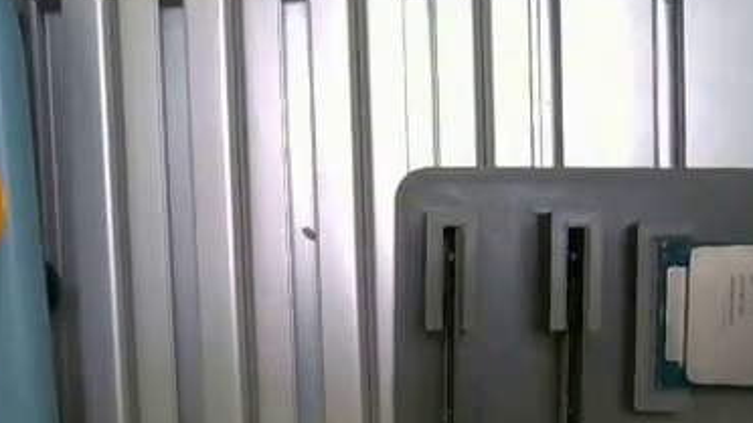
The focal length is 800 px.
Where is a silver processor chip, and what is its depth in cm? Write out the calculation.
Location: (747, 324)
Edge pixels: (748, 245), (748, 385)
Size in pixels = 385 - 245 = 140 px
Real size ~ 4.2 cm
Depth = focal length * real size / size in pixels = 800 * 4.2 / 140 = 24.0 cm
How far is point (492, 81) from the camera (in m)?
0.259
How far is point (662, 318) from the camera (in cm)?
24.4
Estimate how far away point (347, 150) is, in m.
0.263
